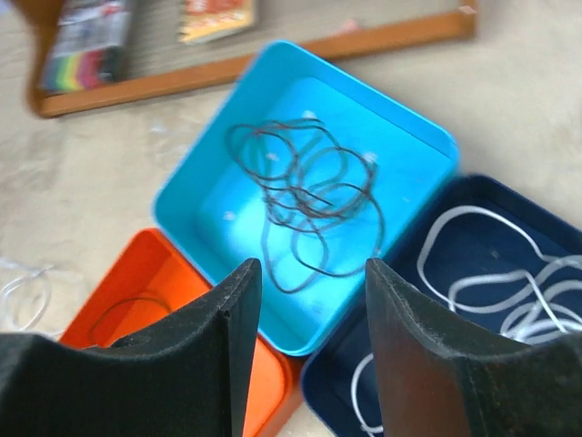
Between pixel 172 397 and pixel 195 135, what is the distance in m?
0.38

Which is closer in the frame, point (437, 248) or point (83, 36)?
point (437, 248)

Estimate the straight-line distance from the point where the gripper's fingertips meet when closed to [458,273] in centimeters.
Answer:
17.2

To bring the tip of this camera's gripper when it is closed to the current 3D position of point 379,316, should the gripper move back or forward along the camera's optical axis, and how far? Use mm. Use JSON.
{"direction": "back", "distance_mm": 36}

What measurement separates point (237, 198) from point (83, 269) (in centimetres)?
20.0

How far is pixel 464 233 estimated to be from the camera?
28.1 cm

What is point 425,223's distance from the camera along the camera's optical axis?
0.24m

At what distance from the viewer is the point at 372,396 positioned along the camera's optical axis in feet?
0.93

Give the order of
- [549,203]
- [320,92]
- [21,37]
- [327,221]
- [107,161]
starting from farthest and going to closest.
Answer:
[21,37] → [107,161] → [320,92] → [327,221] → [549,203]

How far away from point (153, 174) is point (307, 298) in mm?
218

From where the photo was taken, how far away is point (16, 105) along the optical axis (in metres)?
0.56

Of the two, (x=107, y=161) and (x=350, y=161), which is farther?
(x=107, y=161)

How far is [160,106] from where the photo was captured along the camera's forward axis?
442 millimetres

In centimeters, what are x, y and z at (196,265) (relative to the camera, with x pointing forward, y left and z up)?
(30.3, 7.0, -3.5)

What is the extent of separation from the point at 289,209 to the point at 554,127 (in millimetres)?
212

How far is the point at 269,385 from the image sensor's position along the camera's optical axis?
0.32 meters

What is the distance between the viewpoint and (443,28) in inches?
11.79

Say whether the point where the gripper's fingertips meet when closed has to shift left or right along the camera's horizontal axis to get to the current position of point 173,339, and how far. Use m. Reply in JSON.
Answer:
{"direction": "left", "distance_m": 0.030}

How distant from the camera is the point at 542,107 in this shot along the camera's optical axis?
280mm

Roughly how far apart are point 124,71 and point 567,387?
0.51m

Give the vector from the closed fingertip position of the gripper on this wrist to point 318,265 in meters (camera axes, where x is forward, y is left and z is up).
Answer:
(0.174, -0.015, -0.021)

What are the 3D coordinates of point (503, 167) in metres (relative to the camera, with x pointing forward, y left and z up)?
(0.282, -0.157, 0.037)

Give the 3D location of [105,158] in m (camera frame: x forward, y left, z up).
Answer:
(0.460, 0.209, 0.067)

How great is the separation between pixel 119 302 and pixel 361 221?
0.23 metres

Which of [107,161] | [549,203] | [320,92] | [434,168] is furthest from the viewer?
[107,161]

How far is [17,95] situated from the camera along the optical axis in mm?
559

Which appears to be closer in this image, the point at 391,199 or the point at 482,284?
the point at 482,284
